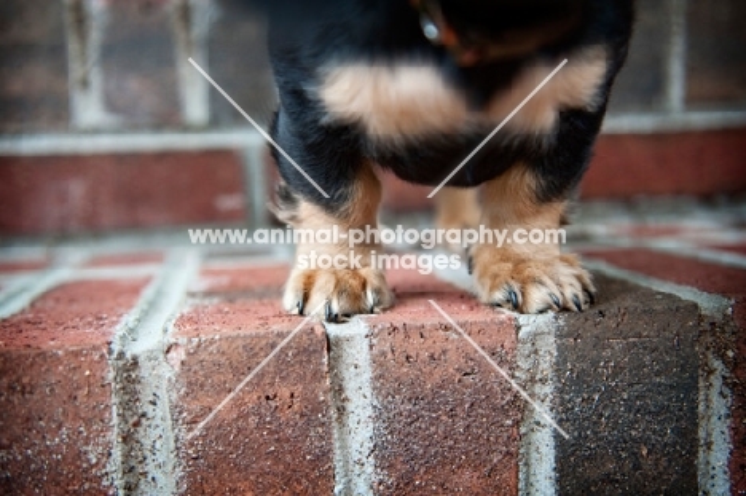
From the viewpoint of this photo, the surface at (x=380, y=149) is 420 mm away.
The red brick seen at (x=243, y=279) is at a depth of 501 mm.
The estimated depth of the surface at (x=137, y=37) from the camera is 650 mm.
